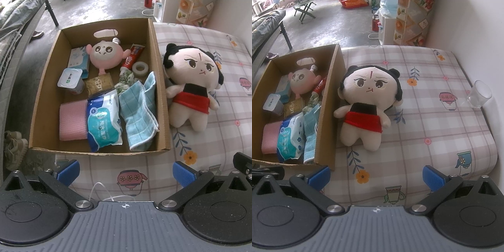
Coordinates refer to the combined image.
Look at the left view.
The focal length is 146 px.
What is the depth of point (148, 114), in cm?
29.5
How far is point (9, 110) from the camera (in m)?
0.838
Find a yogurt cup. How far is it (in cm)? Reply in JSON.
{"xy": [70, 79], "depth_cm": 34.2}
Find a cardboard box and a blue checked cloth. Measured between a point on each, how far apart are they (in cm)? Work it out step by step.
Cardboard box: at (162, 93), depth ~ 25.9 cm
Blue checked cloth: at (139, 112), depth ~ 33.2 cm
Difference across the image ~ 4.6 cm
Depth difference = 33.2 - 25.9 = 7.3 cm
Straight-line distance = sqrt(difference across the image**2 + depth difference**2) = sqrt(4.6**2 + 7.3**2) = 8.6 cm
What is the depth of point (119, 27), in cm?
35.6
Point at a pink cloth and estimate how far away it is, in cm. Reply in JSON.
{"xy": [72, 121], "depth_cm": 34.1}
